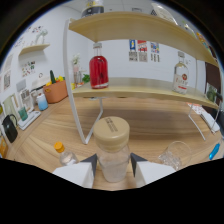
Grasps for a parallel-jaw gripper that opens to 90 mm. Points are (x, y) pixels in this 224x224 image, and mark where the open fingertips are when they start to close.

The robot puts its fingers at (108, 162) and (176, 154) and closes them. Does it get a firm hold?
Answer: No

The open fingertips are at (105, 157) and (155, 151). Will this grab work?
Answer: No

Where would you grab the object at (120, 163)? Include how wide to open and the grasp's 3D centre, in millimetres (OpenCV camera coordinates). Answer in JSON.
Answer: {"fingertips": [[88, 147], [136, 144]], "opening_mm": 59, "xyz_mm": [0, 41, 100]}

